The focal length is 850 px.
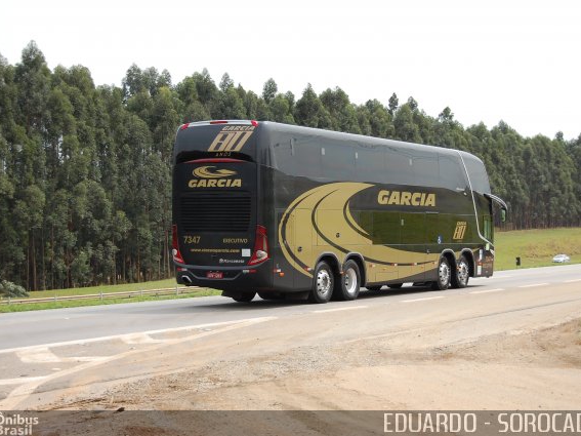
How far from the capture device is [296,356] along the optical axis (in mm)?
11500

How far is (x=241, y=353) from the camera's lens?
1202cm

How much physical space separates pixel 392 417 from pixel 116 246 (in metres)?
60.4

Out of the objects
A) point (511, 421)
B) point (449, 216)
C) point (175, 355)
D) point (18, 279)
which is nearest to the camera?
point (511, 421)

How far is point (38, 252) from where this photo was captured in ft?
204

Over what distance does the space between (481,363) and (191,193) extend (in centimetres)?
1130

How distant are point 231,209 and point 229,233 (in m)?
0.56

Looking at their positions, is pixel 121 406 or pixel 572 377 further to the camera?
pixel 572 377

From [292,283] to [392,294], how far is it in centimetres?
579

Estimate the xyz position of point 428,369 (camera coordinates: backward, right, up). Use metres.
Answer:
(-10.29, 1.67, -1.83)

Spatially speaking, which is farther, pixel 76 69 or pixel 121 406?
pixel 76 69

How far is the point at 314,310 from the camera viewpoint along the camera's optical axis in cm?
1933

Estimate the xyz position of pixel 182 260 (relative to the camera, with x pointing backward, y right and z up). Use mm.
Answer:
(-20833, -2633, -1028)

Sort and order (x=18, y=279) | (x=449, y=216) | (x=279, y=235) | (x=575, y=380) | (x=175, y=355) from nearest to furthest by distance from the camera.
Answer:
1. (x=575, y=380)
2. (x=175, y=355)
3. (x=279, y=235)
4. (x=449, y=216)
5. (x=18, y=279)

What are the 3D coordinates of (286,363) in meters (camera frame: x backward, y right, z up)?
(-10.84, -0.05, -1.85)

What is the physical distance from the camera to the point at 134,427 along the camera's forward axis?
721 cm

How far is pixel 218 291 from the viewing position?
103 feet

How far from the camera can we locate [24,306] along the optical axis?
25905mm

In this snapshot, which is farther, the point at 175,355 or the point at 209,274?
the point at 209,274

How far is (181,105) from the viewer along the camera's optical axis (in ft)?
249

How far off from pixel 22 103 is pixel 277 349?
54062 mm

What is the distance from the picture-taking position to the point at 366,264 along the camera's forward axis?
2362 centimetres

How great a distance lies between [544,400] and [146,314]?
12.2 meters
